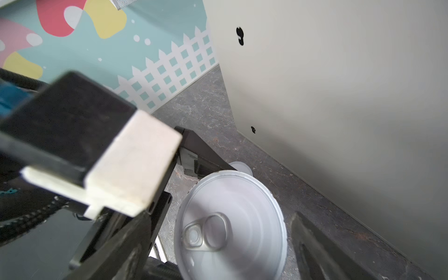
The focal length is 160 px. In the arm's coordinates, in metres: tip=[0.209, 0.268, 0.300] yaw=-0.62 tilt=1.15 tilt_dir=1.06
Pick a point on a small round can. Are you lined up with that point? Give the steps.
Small round can: pixel (230, 230)
Spot straight below the gripper: (218, 223)
Offset right in the image ≈ 0.008 m
Offset up in the image ≈ -0.004 m
Image right, in the arm's axes = (cos(yaw), sin(yaw)) = (cos(-0.62), sin(-0.62)) = (0.814, -0.581)
Image up, in the arm's axes = (-sin(yaw), cos(yaw)) = (0.581, 0.814)
Move = offset right · image right + offset up · image up = 0.008 · (0.814, -0.581) + (-0.004) · (0.581, 0.814) = (0.004, -0.008) m
Target = tip + move = (0.209, 0.268) + (0.004, -0.008) = (0.213, 0.260) m
Distance to move = √(0.004² + (-0.008)²) = 0.009 m
Lined up (within 0.02 m)? 0.009 < 0.02, so yes
